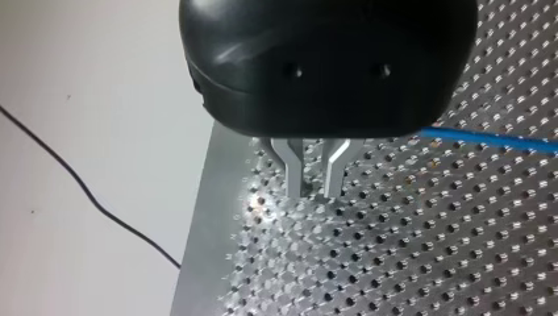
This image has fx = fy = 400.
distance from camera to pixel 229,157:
0.43 meters
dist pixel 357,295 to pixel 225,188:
0.17 meters
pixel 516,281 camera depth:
0.34 meters
